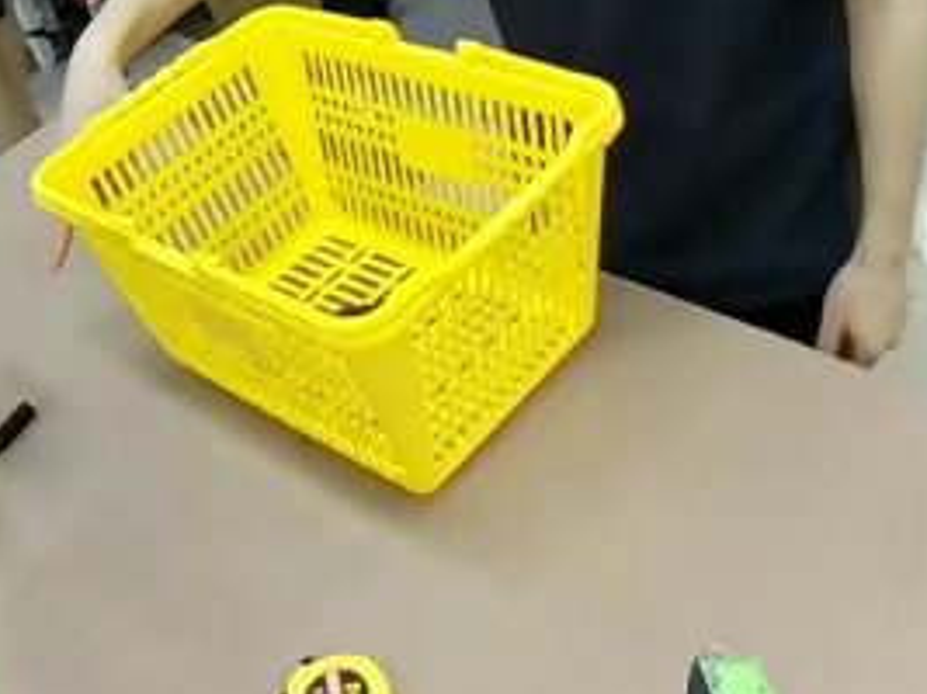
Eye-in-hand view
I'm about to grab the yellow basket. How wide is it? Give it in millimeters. 372mm
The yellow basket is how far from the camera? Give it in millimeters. 1031mm
